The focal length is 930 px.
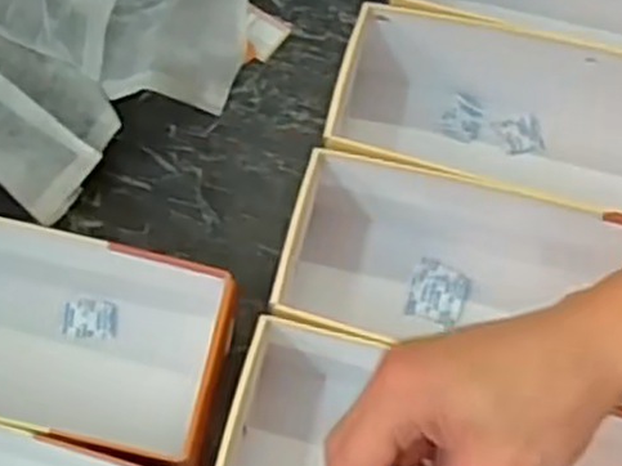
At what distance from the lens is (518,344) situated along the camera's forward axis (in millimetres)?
382

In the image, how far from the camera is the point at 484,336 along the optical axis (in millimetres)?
387

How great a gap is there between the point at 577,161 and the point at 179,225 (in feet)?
1.04

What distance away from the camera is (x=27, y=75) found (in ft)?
2.22

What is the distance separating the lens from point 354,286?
690mm

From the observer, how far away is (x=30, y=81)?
677 mm

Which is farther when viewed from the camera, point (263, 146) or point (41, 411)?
point (263, 146)

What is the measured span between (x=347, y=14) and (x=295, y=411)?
0.34 m

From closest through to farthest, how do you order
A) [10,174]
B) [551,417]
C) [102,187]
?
[551,417] → [10,174] → [102,187]

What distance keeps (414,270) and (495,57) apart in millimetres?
189

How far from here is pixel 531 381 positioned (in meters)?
0.38

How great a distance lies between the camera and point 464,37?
2.449ft

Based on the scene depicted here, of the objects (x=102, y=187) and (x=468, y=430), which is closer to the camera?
(x=468, y=430)

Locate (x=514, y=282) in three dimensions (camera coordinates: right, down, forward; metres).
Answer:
(0.149, 0.036, 0.704)

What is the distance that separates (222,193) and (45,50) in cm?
17.4

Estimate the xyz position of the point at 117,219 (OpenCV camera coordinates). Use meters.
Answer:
(-0.150, -0.010, 0.707)

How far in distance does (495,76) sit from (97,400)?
398 millimetres

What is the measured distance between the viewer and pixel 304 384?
655 millimetres

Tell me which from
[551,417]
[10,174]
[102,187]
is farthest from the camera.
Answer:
[102,187]

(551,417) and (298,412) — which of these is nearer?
(551,417)

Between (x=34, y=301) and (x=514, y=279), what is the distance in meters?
0.36

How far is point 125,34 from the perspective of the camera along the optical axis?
70.9 centimetres

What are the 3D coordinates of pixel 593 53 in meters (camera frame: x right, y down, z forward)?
(0.199, -0.128, 0.678)
